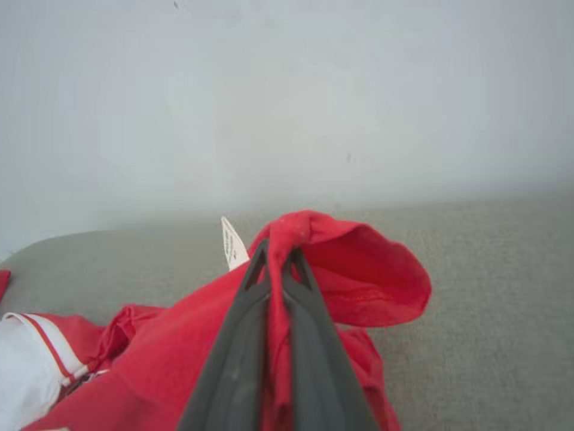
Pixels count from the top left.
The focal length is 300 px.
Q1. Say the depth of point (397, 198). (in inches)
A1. 17.2

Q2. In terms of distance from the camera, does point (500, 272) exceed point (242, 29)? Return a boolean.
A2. False

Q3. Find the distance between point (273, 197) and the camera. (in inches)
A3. 18.3

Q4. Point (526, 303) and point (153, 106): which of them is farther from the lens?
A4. point (153, 106)

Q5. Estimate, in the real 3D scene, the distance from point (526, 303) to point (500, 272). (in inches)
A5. 1.2

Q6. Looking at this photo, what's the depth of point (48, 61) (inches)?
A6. 14.7

